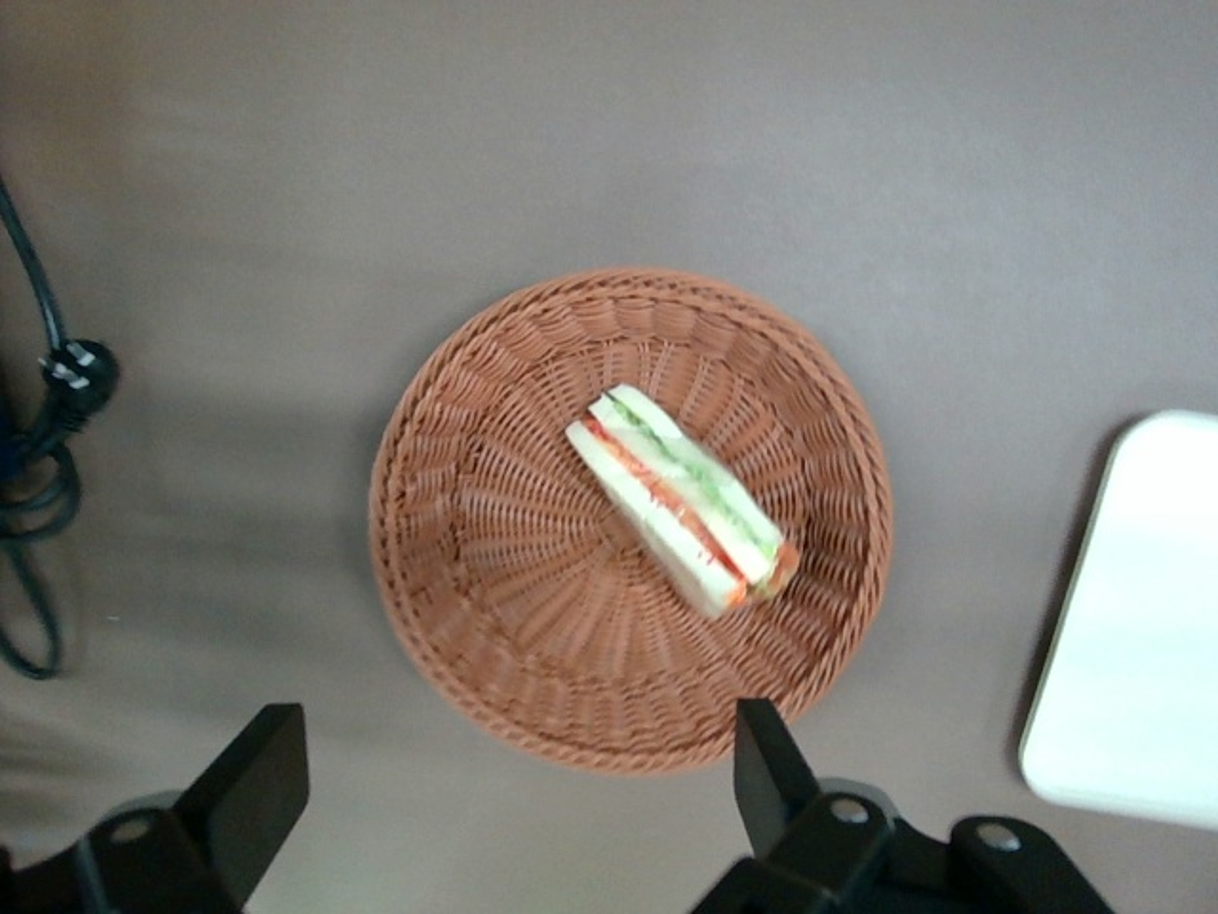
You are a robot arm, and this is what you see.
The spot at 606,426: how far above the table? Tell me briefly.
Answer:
It's 4.4 centimeters up.
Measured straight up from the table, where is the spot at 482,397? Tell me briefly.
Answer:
Its height is 2.0 centimeters.
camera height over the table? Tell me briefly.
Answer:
The camera is at 45.7 centimeters.
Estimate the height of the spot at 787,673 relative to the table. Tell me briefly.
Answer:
Its height is 4.1 centimeters.
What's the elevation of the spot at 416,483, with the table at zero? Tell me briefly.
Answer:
Its height is 3.9 centimeters.
